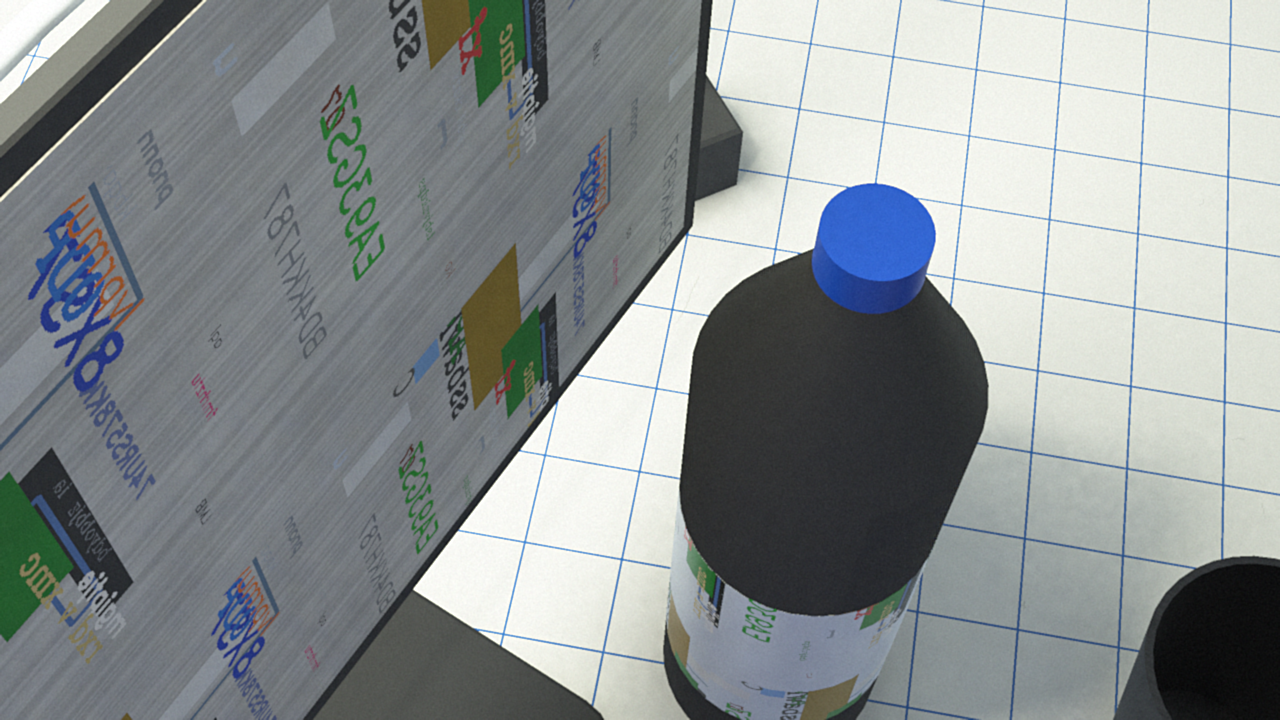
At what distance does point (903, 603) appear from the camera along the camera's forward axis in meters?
0.584

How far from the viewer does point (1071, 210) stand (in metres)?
0.824

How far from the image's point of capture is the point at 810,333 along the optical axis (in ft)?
1.516

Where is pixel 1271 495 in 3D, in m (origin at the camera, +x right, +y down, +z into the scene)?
(0.274, 0.059, 0.752)

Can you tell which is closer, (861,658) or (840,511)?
(840,511)

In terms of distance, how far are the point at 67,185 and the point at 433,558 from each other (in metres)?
0.318

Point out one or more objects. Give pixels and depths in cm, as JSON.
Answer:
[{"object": "bottle", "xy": [817, 467], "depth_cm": 48.0}]

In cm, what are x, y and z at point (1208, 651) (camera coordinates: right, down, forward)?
(22.2, 11.4, 67.6)

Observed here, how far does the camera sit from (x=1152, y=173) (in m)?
0.836

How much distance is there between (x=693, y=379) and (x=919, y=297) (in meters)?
0.081

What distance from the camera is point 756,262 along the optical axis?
31.72 inches

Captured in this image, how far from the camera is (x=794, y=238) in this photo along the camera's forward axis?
81.3 cm

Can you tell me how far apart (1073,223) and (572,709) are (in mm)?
336

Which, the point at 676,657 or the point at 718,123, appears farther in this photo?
the point at 718,123

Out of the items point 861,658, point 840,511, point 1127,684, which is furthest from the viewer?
point 1127,684

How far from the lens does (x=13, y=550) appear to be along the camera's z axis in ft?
1.186

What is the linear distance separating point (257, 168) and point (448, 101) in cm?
7.7

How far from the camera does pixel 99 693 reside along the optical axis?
0.432m
